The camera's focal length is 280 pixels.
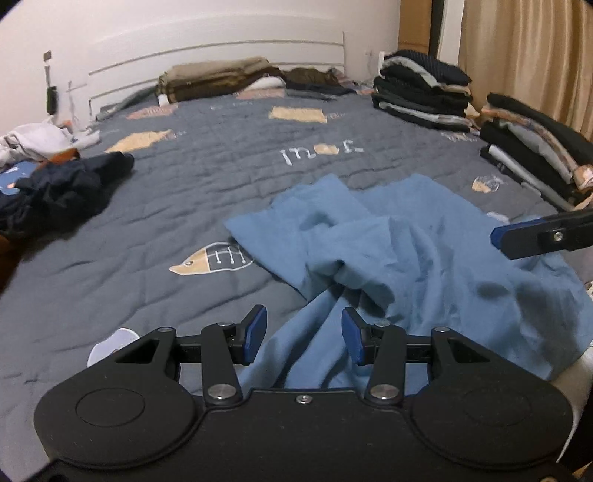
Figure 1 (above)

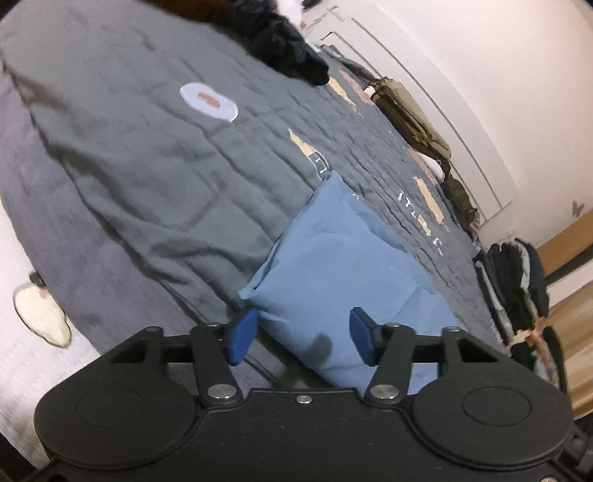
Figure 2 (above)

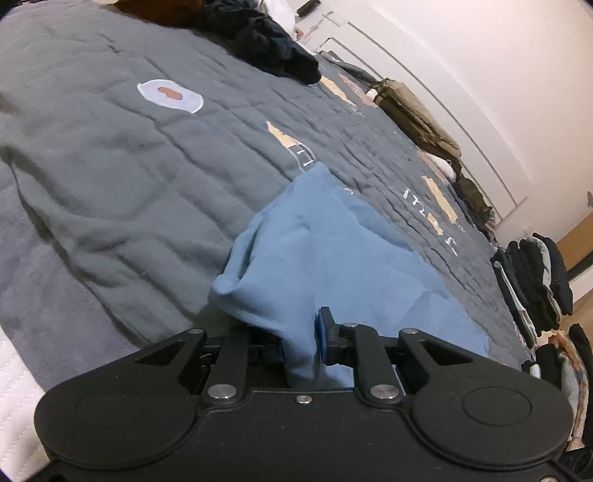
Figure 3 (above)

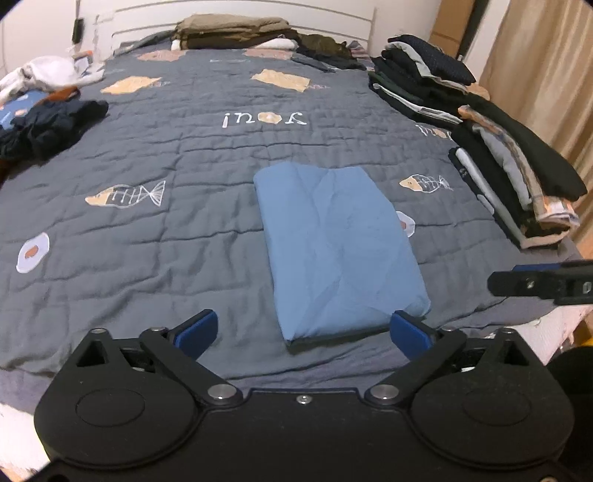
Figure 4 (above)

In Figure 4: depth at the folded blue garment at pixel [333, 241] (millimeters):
316
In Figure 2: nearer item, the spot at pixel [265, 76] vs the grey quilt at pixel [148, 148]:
grey quilt at pixel [148, 148]
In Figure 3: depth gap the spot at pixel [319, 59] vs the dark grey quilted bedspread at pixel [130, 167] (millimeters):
1019
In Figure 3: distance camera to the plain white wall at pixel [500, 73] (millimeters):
1193
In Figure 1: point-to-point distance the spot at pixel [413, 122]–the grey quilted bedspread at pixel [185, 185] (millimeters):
820
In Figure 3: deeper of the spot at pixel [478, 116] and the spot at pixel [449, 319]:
spot at pixel [478, 116]
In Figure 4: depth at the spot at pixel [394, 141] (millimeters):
634
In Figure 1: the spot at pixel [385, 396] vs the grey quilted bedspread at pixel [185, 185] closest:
spot at pixel [385, 396]
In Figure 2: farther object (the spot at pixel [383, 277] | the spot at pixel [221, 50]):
spot at pixel [221, 50]
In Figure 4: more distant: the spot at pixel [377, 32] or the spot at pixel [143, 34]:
spot at pixel [377, 32]
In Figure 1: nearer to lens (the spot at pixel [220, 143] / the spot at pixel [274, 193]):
spot at pixel [274, 193]
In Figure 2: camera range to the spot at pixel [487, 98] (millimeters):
1355
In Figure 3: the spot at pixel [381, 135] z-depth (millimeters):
784
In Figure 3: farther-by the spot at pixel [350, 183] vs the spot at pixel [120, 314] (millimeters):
246
